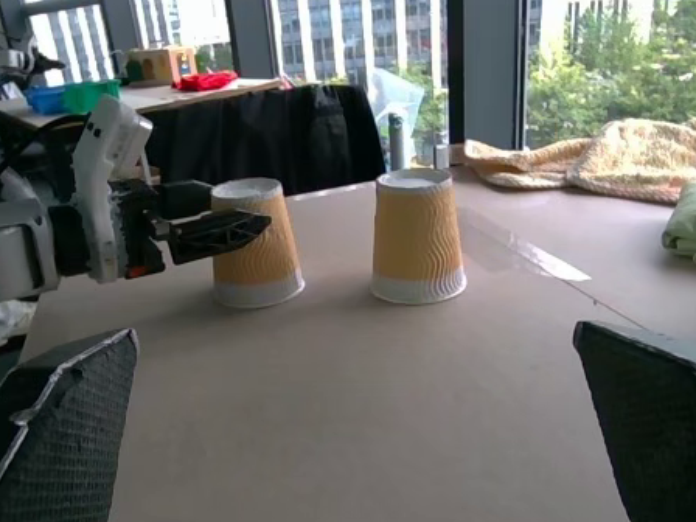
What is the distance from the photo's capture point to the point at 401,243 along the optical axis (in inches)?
17.63

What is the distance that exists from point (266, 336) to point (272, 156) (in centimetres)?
68.9

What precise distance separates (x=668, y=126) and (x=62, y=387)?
735mm

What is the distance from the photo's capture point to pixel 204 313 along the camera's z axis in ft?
1.547

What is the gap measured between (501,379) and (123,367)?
294 mm

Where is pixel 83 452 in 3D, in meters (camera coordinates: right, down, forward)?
(-0.034, 0.024, 0.075)

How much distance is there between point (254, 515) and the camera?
0.910ft

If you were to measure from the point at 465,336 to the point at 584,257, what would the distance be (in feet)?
0.500

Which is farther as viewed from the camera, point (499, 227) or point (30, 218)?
point (499, 227)

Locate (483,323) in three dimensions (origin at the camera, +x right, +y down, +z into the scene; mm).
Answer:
(89, 42, 419)

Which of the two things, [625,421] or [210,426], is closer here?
[625,421]

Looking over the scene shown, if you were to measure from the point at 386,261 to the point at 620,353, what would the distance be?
1.203ft

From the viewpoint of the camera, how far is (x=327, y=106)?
42.21 inches

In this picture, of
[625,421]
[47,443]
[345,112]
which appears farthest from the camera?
[345,112]

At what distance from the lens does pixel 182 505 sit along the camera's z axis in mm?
285

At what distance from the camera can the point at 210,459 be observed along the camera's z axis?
314mm

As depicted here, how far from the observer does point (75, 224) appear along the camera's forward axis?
39.1cm

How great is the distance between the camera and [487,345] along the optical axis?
0.393m

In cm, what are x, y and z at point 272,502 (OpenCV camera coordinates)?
(-3.5, 11.3, 28.4)

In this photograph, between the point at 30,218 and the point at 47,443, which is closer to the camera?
the point at 47,443

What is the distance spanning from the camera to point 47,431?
66 millimetres

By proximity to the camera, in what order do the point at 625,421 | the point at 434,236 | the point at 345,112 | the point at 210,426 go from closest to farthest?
the point at 625,421, the point at 210,426, the point at 434,236, the point at 345,112

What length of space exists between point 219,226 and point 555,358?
9.38 inches
